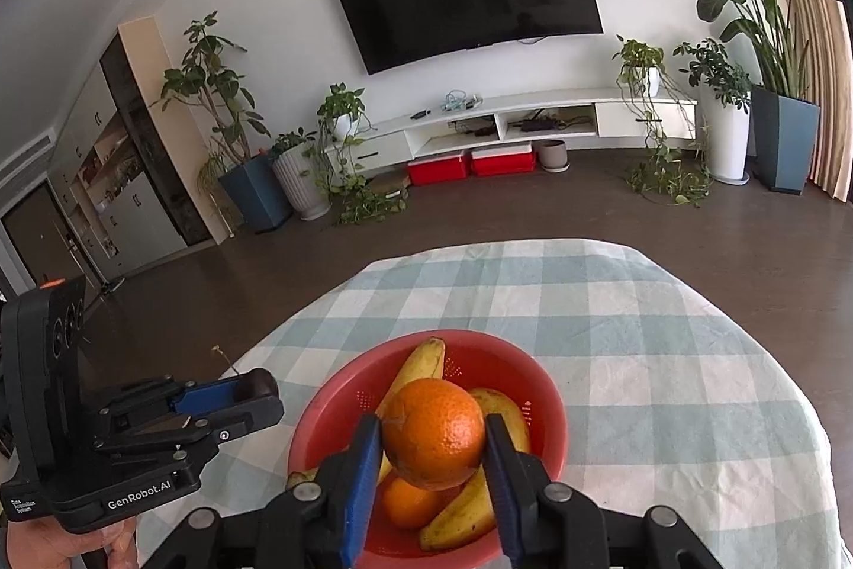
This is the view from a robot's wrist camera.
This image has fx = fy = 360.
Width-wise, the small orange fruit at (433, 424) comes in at 0.031 m.
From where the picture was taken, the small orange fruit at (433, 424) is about 0.102 m away.
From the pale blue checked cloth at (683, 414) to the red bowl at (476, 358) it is 0.179 m.
